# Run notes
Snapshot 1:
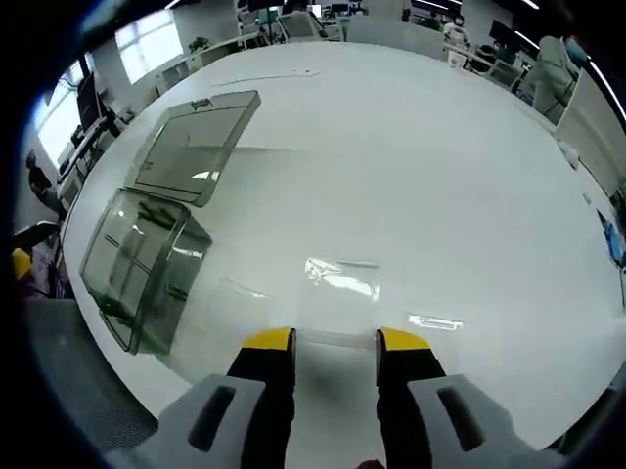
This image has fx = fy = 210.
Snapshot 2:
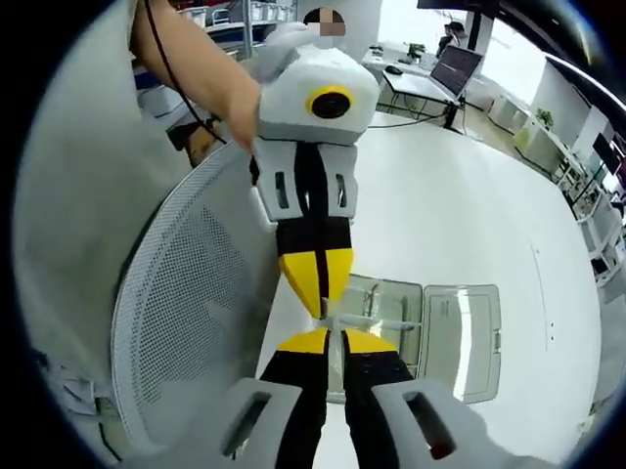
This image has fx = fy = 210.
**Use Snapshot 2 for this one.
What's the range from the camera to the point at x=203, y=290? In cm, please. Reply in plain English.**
Looks like 22.2 centimeters.

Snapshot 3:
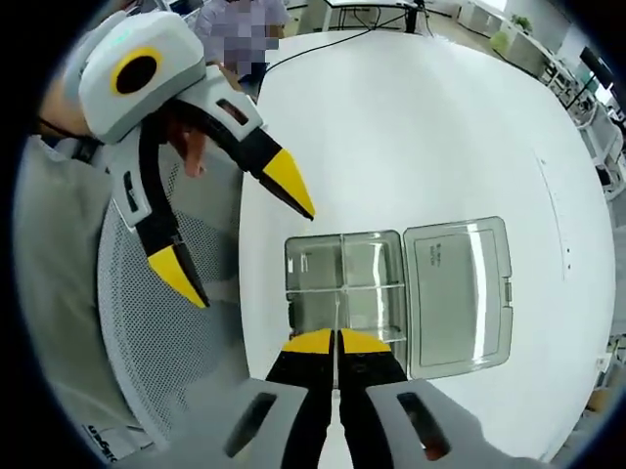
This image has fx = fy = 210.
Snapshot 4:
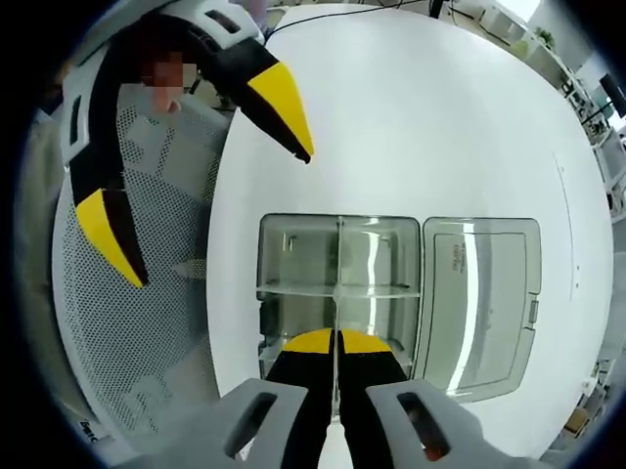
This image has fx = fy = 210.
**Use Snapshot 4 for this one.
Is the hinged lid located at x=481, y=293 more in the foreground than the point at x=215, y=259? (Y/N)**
Y

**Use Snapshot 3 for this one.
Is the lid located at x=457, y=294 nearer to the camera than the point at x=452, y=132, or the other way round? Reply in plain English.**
The lid located at x=457, y=294 sits closer.

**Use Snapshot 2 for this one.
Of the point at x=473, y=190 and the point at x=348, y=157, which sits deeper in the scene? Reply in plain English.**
The point at x=473, y=190 is farther.

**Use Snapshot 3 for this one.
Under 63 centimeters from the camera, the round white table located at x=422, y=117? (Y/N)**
Y

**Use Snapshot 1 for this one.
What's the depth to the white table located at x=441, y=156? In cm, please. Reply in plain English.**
About 20.2 centimeters.

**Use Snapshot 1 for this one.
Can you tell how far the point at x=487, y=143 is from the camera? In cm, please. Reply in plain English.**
22.8 centimeters, roughly.

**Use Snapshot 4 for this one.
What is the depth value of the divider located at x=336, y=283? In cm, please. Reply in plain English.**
Close to 17.9 centimeters.

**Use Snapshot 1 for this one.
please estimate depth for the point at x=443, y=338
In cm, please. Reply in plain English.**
Roughly 11.7 centimeters from the viewpoint.

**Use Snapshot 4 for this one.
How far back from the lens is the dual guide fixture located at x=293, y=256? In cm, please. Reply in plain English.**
I'd say 18.5 centimeters.

